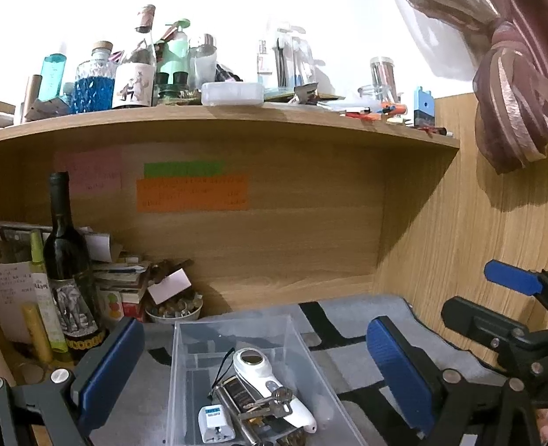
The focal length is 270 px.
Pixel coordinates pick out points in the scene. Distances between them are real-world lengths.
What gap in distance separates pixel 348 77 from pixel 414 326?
55.0cm

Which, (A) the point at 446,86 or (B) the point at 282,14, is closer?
(A) the point at 446,86

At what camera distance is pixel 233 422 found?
236mm

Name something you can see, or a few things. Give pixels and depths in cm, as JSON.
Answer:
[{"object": "dark wine bottle", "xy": [69, 265], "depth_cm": 26.6}, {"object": "white travel adapter", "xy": [213, 423], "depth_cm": 20.8}, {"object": "cluttered shelf", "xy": [212, 120], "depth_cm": 27.2}]

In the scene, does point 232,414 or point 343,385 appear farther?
point 343,385

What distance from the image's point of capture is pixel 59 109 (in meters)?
0.238

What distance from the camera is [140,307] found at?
40.4 centimetres

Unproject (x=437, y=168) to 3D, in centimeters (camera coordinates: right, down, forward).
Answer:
(30.2, -10.4, 42.4)

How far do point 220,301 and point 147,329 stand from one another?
0.182 m

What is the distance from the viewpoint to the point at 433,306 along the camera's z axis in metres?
0.432

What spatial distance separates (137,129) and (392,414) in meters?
0.483

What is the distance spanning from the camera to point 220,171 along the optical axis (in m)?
0.486

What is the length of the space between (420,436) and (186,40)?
64.3 centimetres

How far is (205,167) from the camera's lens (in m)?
0.477

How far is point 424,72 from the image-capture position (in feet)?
1.536

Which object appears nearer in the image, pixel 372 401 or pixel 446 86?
pixel 372 401

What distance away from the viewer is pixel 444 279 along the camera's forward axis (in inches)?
16.16

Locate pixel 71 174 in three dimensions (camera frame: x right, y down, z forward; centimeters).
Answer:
(-38.2, -10.1, 40.0)
